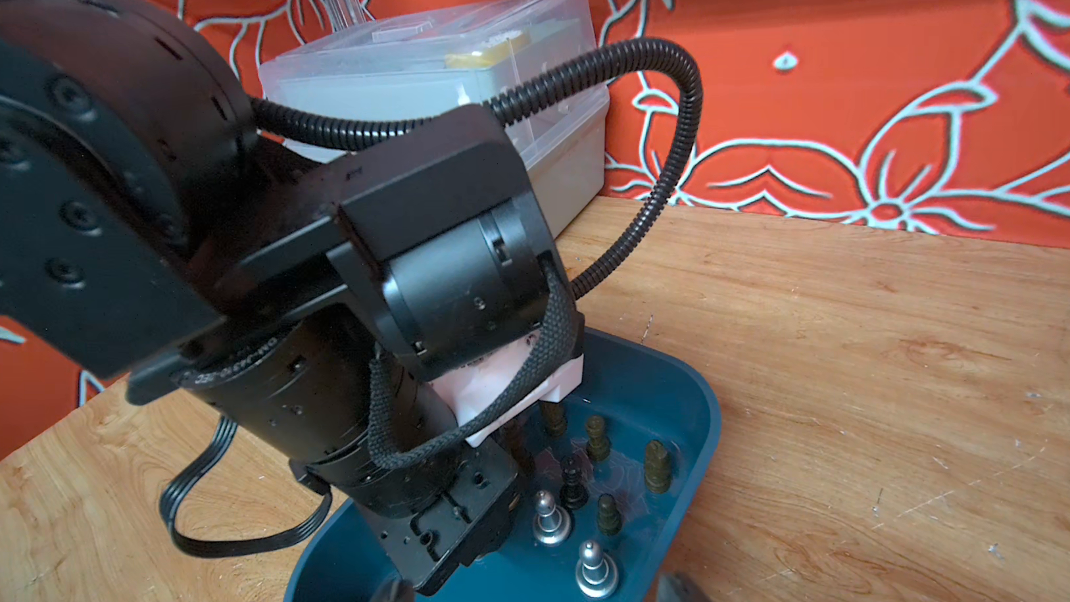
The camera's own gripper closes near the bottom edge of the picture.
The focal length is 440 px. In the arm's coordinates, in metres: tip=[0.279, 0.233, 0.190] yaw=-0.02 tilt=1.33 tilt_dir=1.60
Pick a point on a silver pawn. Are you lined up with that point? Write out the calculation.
Silver pawn: at (552, 523)
Spot straight below the gripper: below the picture
Error right in the picture ≈ -0.023 m
Error up in the picture ≈ 0.107 m
Picture right, in the arm's axes = (cos(yaw), sin(yaw)) = (cos(-0.02), sin(-0.02)) = (1.000, -0.020)
Picture up, in the arm's axes = (-sin(yaw), cos(yaw)) = (0.020, 1.000)
Move = error right × picture right + error up × picture up = -0.023 × (1.000, -0.020) + 0.107 × (0.020, 1.000) = (-0.021, 0.107) m
New position = tip + move = (0.279, 0.233) + (-0.021, 0.107) = (0.258, 0.340) m
Distance to move = √((-0.021)² + 0.107²) = 0.109 m
Lined up (within 0.02 m)? 0.109 ≥ 0.02, so no
